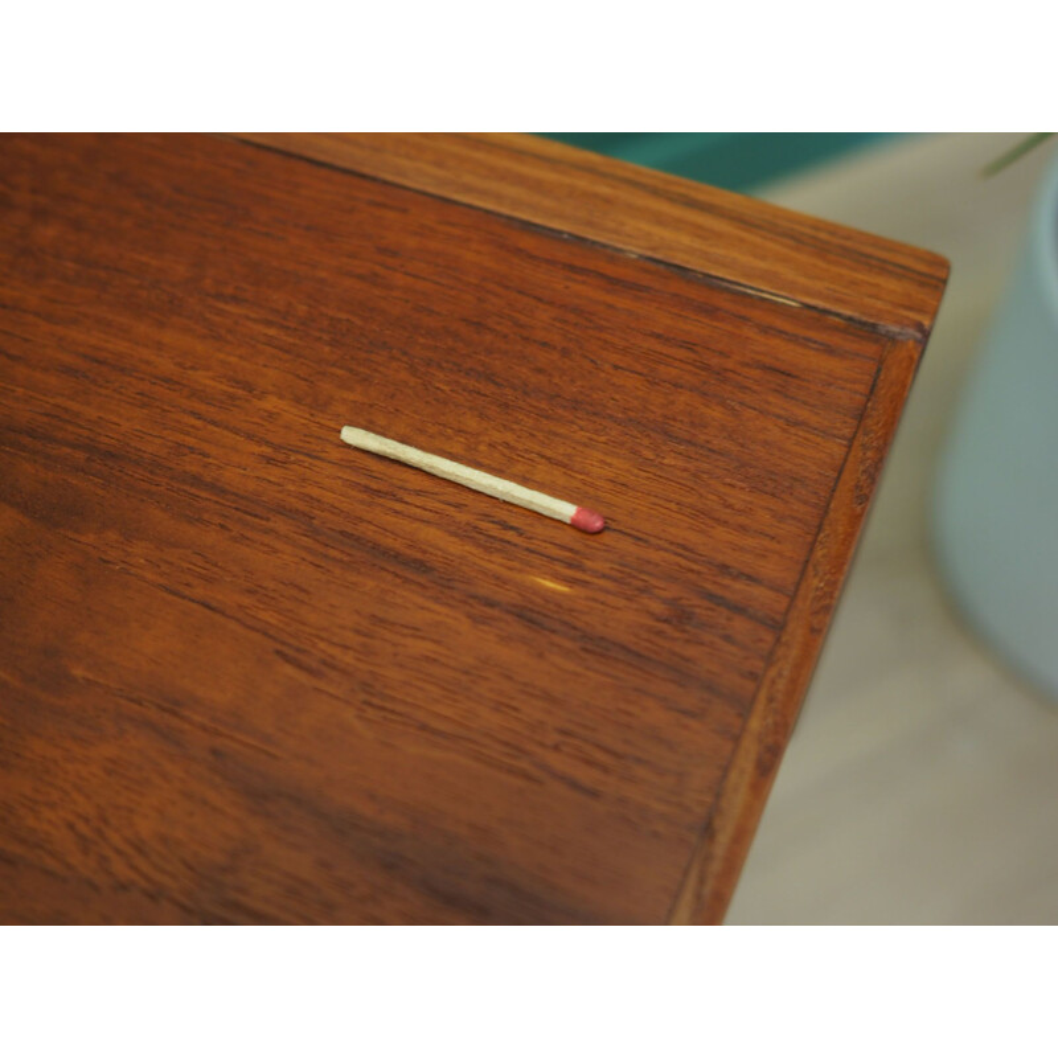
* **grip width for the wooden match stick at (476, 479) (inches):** 0.1
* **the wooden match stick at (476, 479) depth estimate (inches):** 9.9
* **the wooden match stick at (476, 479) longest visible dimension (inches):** 1.7
